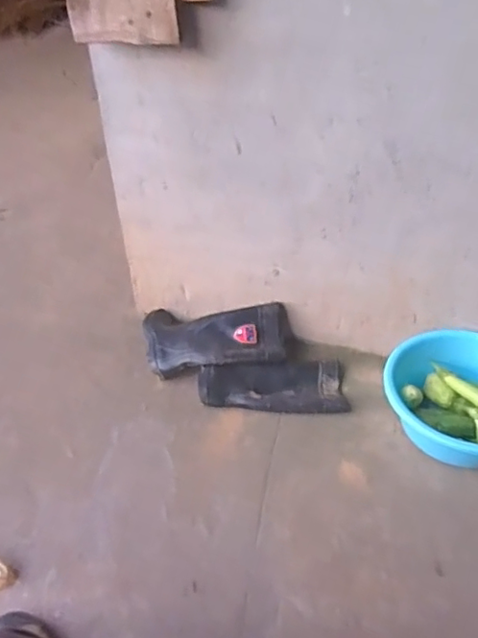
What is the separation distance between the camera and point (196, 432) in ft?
4.428

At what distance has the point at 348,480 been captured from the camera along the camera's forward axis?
1.243m

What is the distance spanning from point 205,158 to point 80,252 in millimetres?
793

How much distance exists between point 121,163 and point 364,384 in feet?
2.641

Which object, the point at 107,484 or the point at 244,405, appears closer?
the point at 107,484

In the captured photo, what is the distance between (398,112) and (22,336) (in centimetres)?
116.7

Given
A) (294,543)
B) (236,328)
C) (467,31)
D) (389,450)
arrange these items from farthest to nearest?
(236,328) > (389,450) > (294,543) > (467,31)

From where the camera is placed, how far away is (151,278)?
1556 mm

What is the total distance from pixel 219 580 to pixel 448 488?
1.670 feet

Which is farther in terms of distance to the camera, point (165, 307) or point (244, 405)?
point (165, 307)

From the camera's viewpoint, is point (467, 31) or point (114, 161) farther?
point (114, 161)

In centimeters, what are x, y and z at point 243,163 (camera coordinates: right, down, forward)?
(0.8, -34.5, 128.5)

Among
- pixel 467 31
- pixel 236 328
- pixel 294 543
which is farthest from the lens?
pixel 236 328

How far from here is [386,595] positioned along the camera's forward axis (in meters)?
1.047

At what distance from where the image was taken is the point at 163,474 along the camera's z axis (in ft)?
4.139

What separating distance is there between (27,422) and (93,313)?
449 millimetres

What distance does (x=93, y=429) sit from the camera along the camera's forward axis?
135.0 cm

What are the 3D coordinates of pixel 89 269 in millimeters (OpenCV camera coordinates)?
(-492, -163, 1865)

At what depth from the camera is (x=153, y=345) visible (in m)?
1.495

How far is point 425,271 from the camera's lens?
1347 millimetres

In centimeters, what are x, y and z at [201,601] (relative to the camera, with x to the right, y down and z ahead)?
(-7.2, 53.1, 105.3)

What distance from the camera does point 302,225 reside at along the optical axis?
1350 millimetres

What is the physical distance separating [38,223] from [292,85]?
122.0cm
